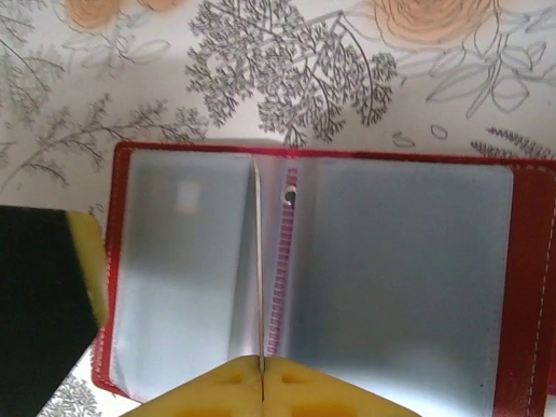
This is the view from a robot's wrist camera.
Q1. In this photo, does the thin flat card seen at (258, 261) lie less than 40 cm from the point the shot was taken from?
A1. yep

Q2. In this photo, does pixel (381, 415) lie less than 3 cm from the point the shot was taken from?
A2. nope

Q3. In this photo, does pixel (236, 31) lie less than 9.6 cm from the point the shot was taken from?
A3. nope

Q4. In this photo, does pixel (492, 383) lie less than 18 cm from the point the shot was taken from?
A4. yep

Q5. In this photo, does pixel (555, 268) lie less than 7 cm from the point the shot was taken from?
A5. nope

